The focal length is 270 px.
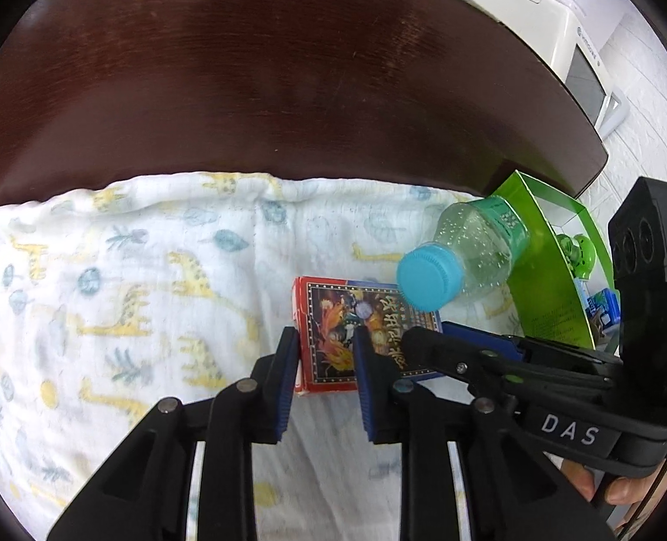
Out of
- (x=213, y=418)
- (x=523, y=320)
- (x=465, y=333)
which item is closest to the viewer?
(x=213, y=418)

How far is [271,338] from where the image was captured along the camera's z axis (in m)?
0.134

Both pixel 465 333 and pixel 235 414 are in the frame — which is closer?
pixel 235 414

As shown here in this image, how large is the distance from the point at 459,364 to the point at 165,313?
0.478 feet

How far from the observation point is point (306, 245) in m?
0.164

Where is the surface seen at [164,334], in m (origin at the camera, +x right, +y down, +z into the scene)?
(-0.088, 0.034, 0.117)

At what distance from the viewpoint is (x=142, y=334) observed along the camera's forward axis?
0.368ft

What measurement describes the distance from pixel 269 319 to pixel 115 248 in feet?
0.362

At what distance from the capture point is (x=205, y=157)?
12.9 centimetres

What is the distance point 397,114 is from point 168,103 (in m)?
0.126

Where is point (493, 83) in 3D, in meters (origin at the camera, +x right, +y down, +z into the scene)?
(0.103, -0.120, 0.115)

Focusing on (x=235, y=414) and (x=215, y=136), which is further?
(x=215, y=136)

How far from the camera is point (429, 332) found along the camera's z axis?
4.61 inches

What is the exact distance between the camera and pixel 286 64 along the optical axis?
0.096 meters

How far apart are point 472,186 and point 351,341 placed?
0.628 feet

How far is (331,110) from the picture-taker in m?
0.125

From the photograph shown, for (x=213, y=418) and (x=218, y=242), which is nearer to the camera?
(x=213, y=418)

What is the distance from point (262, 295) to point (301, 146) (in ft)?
0.290

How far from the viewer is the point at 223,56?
0.270ft

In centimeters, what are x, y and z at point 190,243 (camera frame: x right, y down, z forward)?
(-8.5, -1.6, 14.2)

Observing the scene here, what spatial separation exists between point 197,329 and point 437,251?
0.403ft

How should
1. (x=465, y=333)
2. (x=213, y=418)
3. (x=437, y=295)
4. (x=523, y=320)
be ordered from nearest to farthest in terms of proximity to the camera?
1. (x=213, y=418)
2. (x=437, y=295)
3. (x=465, y=333)
4. (x=523, y=320)

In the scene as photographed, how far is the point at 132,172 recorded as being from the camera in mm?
117
